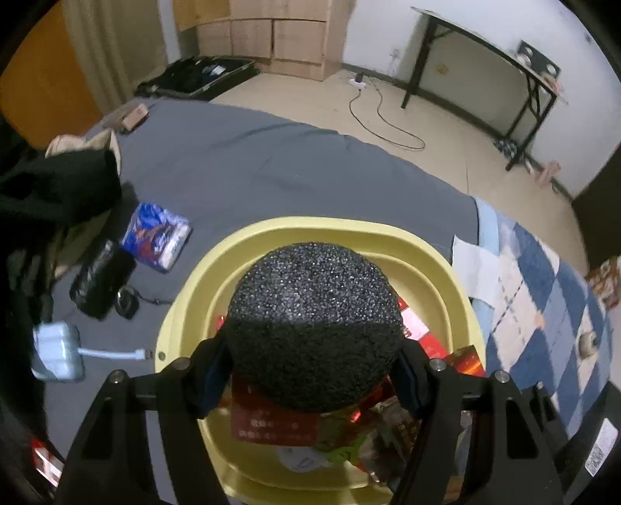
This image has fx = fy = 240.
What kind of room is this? It looks like a bedroom.
From where this photo was taken, how far away is the spot at (403, 73), in mm? 1296 mm
closer to camera: the yellow basin at (443, 268) or the black foam ball at (313, 330)? the black foam ball
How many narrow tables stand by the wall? One
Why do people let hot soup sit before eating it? They let it cool so it doesn't burn their mouth.
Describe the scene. A gripper holds a dark, rounded, sponge-like object above a container with colourful packets in it. Around it are scattered items on grey fabric, with a patterned blue and white cloth to the right. In the background are a tiled floor, a narrow table against a white wall and an open dark case.
